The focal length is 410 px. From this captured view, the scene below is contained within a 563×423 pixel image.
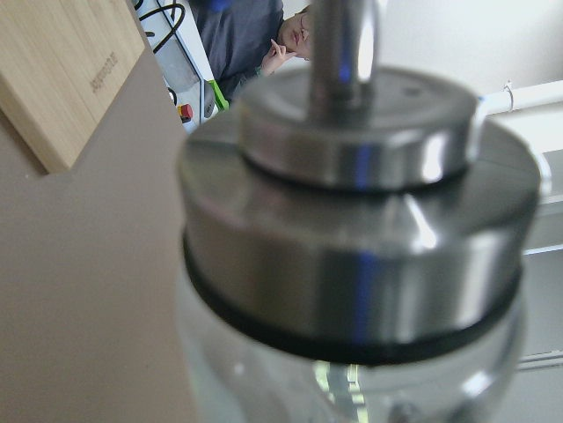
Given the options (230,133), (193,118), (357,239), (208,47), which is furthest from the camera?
(208,47)

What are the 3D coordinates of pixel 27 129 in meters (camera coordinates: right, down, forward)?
(-0.171, -0.054, 0.273)

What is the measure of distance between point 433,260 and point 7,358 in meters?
0.27

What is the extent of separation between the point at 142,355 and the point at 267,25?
135.7 centimetres

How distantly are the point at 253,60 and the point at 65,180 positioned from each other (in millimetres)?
1321

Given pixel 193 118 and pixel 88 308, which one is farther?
pixel 193 118

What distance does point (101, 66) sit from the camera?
366 mm

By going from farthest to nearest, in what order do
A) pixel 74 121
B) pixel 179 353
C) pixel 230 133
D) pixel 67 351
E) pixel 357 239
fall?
pixel 179 353
pixel 230 133
pixel 74 121
pixel 67 351
pixel 357 239

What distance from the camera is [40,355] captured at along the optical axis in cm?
26.1

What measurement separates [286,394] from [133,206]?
0.834 feet

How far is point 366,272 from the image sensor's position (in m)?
0.25

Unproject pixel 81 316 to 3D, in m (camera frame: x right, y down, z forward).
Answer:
(-0.152, 0.080, 0.306)

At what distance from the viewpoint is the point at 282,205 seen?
0.28 m

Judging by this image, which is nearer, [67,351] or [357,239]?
[357,239]

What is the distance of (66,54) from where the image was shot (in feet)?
1.04

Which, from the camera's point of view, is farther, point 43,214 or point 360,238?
point 43,214

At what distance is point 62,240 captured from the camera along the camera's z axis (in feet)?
0.98

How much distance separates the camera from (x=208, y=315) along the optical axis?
0.29 m

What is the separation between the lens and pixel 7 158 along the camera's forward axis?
261mm

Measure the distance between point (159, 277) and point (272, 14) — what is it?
4.198 ft

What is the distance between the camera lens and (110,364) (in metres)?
0.33

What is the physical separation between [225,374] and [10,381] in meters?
0.13

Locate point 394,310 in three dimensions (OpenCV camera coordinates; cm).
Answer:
(7.3, 6.5, 26.4)
